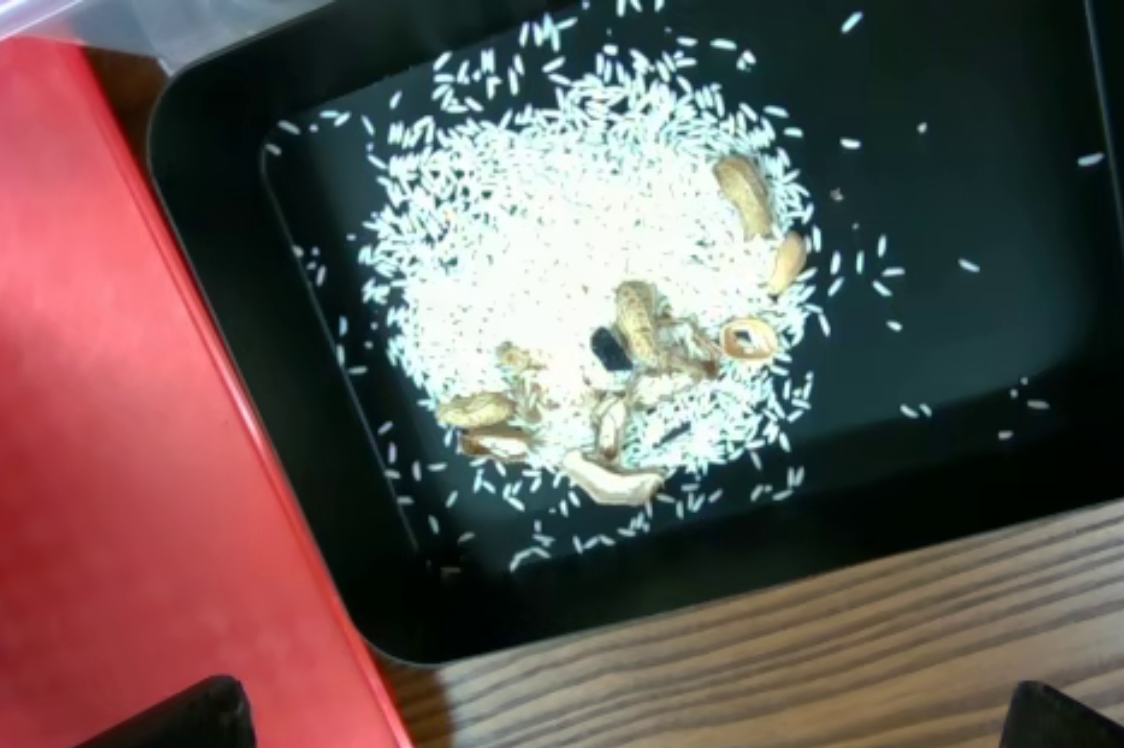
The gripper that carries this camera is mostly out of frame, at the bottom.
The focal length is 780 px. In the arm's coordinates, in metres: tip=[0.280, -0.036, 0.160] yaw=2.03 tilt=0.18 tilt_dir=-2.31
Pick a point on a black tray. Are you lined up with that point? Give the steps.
Black tray: pixel (1101, 323)
Where the gripper would land: (661, 408)
Offset right in the image ≈ 0.133 m
Offset up in the image ≈ 0.030 m
Image right, in the arm's axes = (cos(yaw), sin(yaw)) = (cos(2.03), sin(2.03)) = (-0.443, 0.896)
Image up, in the arm's axes = (-sin(yaw), cos(yaw)) = (-0.896, -0.443)
Move = offset right × image right + offset up × image up = 0.133 × (-0.443, 0.896) + 0.030 × (-0.896, -0.443) = (-0.086, 0.106) m
New position = tip + move = (0.280, -0.036) + (-0.086, 0.106) = (0.194, 0.070) m
Length of the move = √((-0.086)² + 0.106²) = 0.136 m
Lined up (within 0.02 m)? 0.136 ≥ 0.02, so no
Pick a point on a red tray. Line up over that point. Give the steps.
Red tray: pixel (95, 573)
Where the gripper would land: (661, 408)
Offset right in the image ≈ -0.215 m
Offset up in the image ≈ -0.072 m
Image right, in the arm's axes = (cos(yaw), sin(yaw)) = (cos(2.03), sin(2.03)) = (-0.443, 0.896)
Image up, in the arm's axes = (-sin(yaw), cos(yaw)) = (-0.896, -0.443)
Move = offset right × image right + offset up × image up = -0.215 × (-0.443, 0.896) + (-0.072) × (-0.896, -0.443) = (0.160, -0.161) m
New position = tip + move = (0.280, -0.036) + (0.160, -0.161) = (0.440, -0.197) m
Length of the move = √(0.160² + (-0.161)²) = 0.227 m
Lined up to begin with (within 0.02 m)? 0.227 ≥ 0.02, so no
